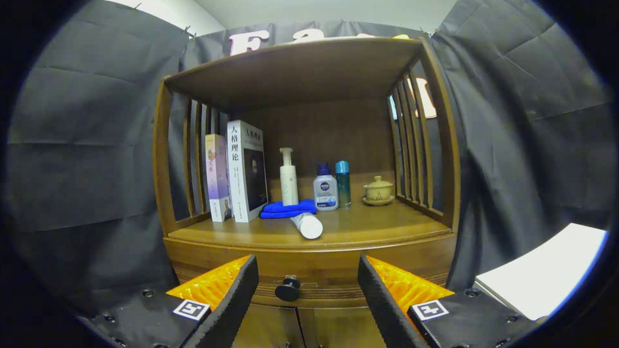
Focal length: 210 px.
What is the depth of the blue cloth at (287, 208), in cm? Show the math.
Actual size ≈ 13.1 cm
Endpoints: (262, 211), (315, 206)
Size in pixels = √((315 - 262)² + (211 - 206)²) = 53 px
Distance = focal length × actual size / size in pixels = 210 × 13.1 / 53 = 51.9 cm
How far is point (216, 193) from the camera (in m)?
0.46
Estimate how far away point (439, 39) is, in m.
1.05
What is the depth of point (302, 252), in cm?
30.0
